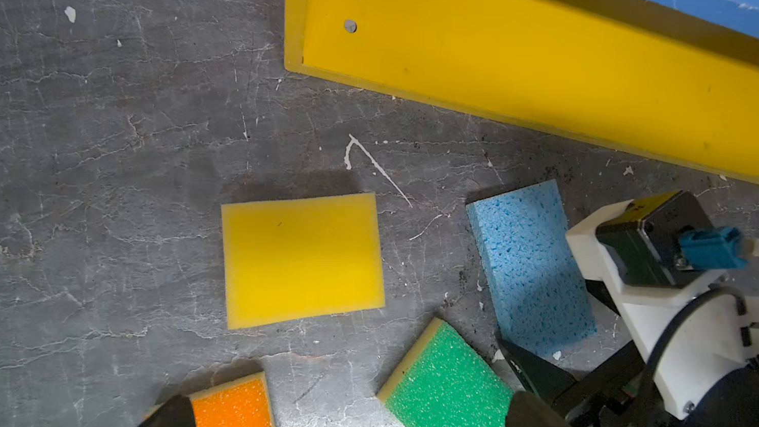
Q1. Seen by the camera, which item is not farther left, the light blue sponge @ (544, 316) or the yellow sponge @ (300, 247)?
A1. the light blue sponge

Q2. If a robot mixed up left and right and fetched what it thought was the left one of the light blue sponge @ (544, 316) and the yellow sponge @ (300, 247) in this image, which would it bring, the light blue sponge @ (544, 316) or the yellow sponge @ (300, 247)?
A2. the light blue sponge

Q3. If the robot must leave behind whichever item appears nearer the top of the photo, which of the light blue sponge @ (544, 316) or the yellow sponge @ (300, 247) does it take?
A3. the light blue sponge

